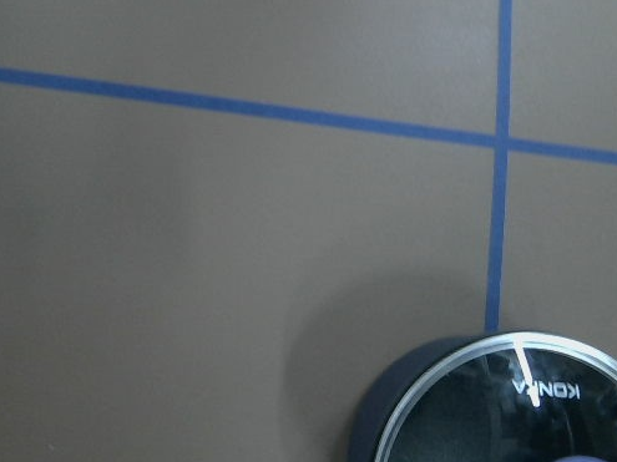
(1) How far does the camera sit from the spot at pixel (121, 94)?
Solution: 39.1 cm
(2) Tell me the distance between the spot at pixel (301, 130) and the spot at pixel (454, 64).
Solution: 12.4 cm
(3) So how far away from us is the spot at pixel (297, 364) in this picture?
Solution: 37.9 cm
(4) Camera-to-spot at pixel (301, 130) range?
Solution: 40.2 cm
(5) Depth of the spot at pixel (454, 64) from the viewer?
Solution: 42.3 cm
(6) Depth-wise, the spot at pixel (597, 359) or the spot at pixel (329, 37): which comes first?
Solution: the spot at pixel (597, 359)
